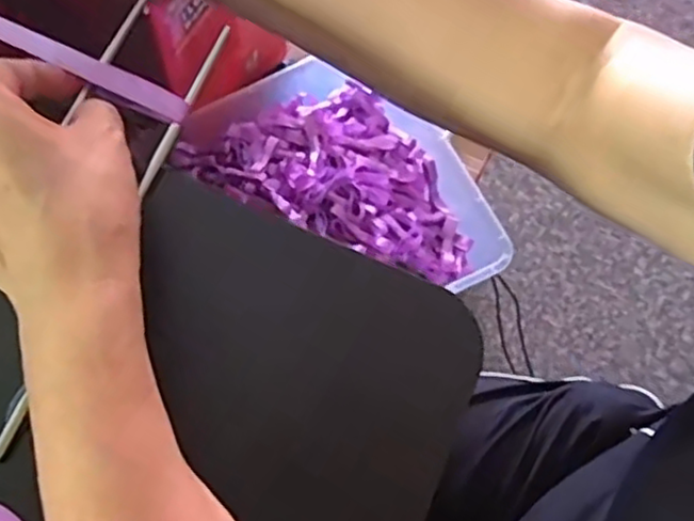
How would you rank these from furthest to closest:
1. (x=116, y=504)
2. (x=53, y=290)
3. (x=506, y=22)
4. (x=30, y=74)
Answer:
1. (x=506, y=22)
2. (x=30, y=74)
3. (x=53, y=290)
4. (x=116, y=504)

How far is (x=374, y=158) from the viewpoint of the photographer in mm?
765

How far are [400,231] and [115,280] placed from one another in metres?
0.502

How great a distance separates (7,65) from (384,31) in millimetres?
182

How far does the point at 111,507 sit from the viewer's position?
0.221m

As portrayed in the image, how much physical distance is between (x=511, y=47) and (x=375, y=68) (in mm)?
70

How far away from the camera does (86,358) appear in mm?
241

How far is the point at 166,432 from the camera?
10.13 inches

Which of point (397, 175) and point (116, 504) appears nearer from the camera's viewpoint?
point (116, 504)

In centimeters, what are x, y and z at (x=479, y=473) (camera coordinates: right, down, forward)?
(9.3, 15.2, 50.0)

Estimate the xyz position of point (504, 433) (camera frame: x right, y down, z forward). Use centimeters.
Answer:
(11.2, 12.5, 50.7)

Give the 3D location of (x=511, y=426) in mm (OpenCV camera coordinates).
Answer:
(117, 120, 509)

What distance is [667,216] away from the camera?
0.335 metres

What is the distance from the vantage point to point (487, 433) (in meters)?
0.507

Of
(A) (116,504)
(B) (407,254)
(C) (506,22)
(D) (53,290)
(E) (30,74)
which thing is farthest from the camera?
(B) (407,254)

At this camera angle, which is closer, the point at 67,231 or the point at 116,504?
the point at 116,504

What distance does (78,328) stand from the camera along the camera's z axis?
24.6 cm

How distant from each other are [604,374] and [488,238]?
0.498 meters

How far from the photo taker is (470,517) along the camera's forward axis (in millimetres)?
489

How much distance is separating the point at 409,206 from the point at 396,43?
1.321 ft

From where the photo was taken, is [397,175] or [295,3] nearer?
[295,3]

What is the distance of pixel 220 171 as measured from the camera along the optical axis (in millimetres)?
750

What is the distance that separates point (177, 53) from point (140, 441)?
0.493 m
